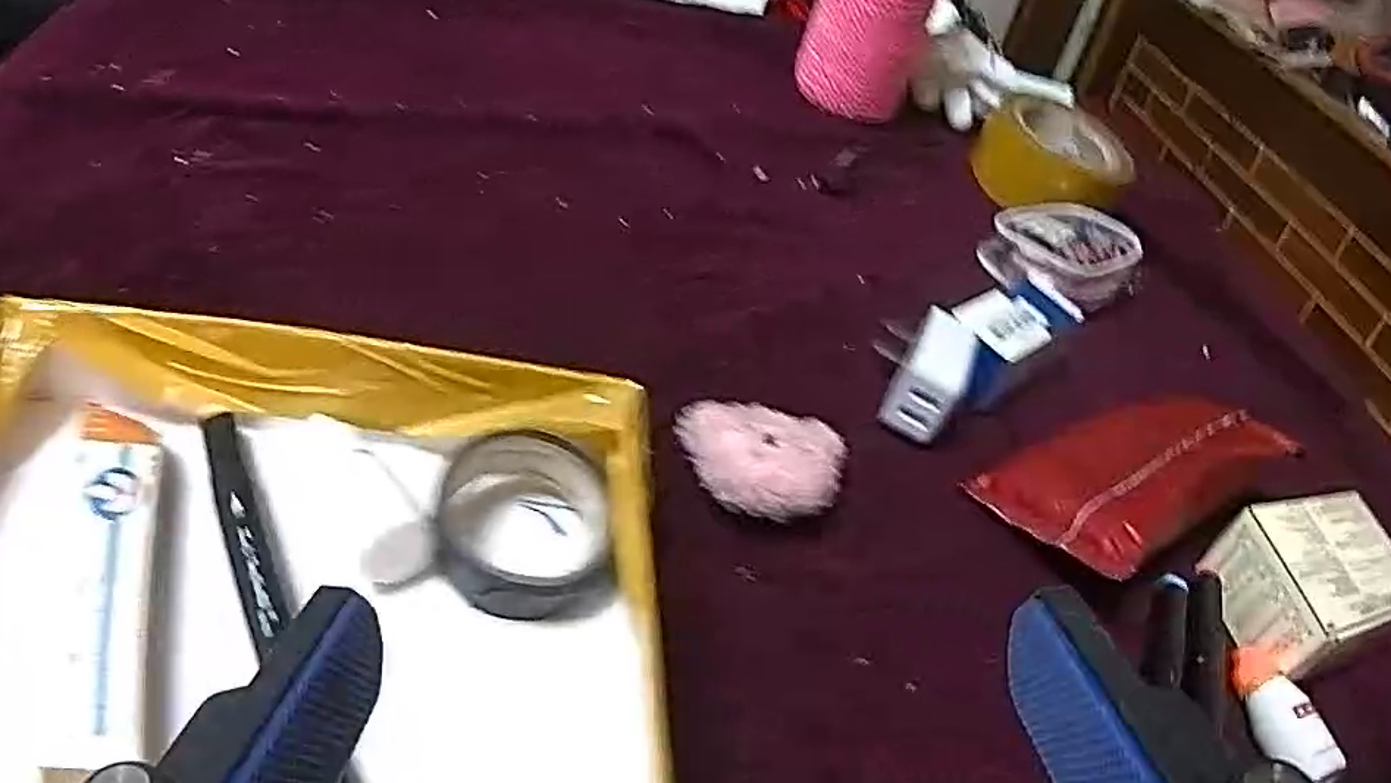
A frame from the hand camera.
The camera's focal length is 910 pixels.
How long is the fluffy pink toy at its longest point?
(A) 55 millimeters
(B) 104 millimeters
(A) 55 millimeters
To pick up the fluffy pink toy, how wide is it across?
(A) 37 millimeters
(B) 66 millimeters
(A) 37 millimeters
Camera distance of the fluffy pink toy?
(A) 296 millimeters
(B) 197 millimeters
(A) 296 millimeters
